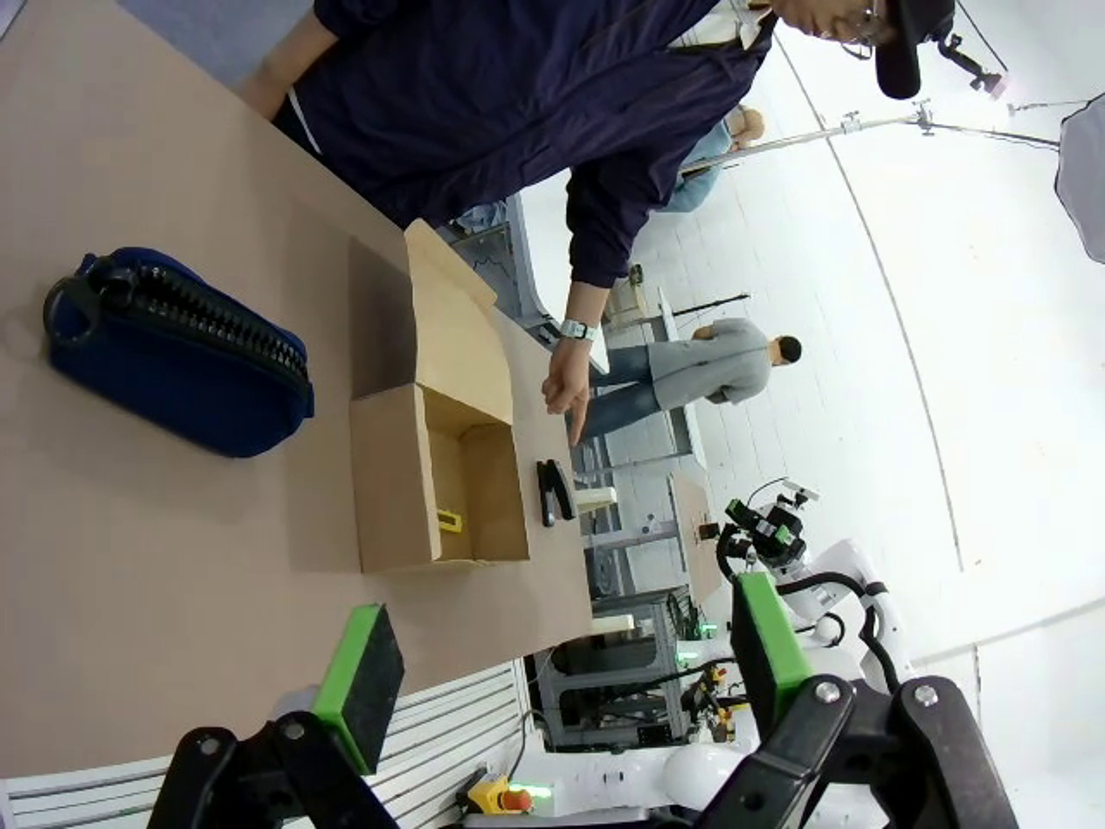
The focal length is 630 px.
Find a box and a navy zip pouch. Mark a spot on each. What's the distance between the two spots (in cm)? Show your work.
Box: pixel (401, 479), depth ≈ 60.3 cm
Navy zip pouch: pixel (140, 329), depth ≈ 32.8 cm
Offset across the image ≈ 15.6 cm
Depth offset = 60.3 - 32.8 = 27.5 cm
Straight-line distance = sqrt(offset across the image^2 + depth offset^2) = sqrt(15.6^2 + 27.5^2) = 31.6 cm
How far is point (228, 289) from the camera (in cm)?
49.5
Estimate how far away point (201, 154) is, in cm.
47.6
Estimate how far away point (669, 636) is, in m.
2.486
